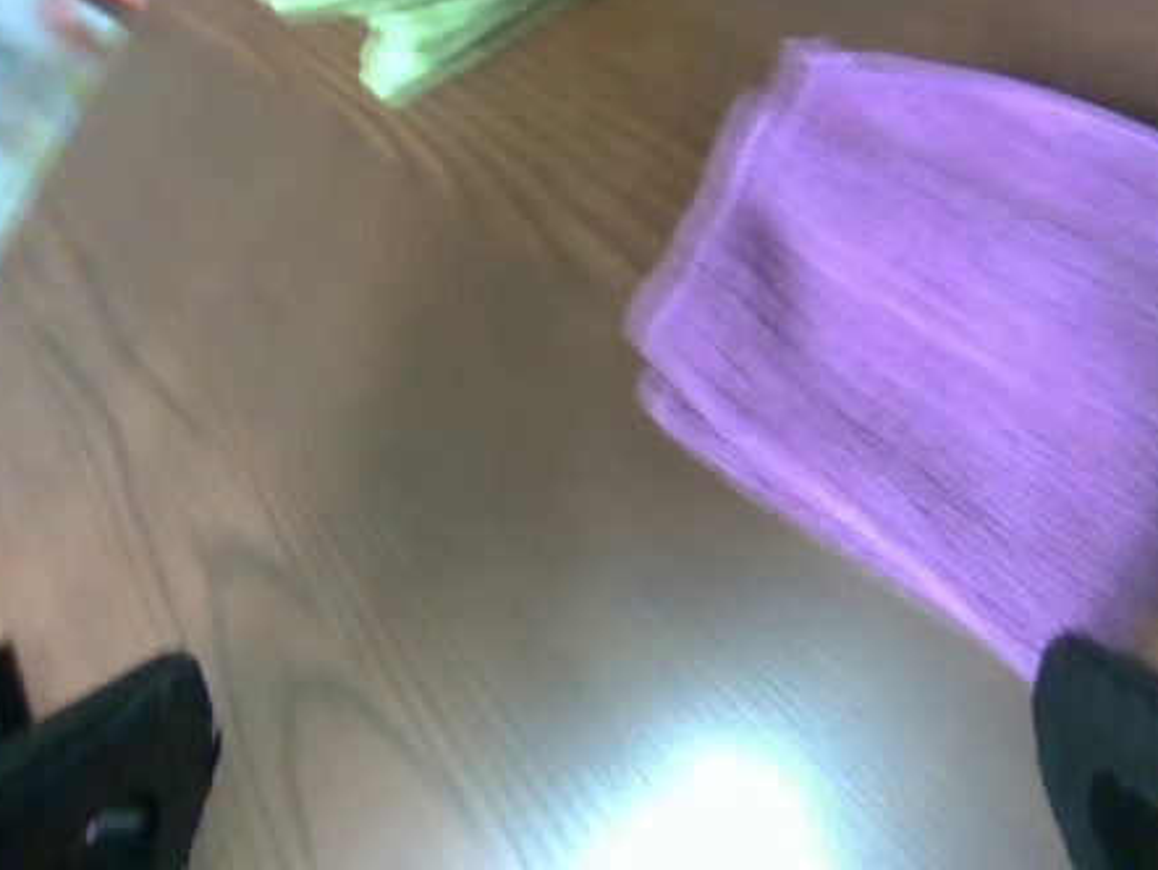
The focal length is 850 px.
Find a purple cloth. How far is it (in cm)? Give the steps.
Pixel: (981, 318)
Edges: (834, 543), (1100, 110)
Span in pixels = √((1100 - 834)² + (543 - 110)²) = 508 px
Real span ≈ 12.0 cm
Distance from the camera = focal length × real span / span in pixels = 850 × 12.0 / 508 = 20.1 cm
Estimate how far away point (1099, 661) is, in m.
0.083
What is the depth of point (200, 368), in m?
0.483
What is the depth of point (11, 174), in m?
0.947
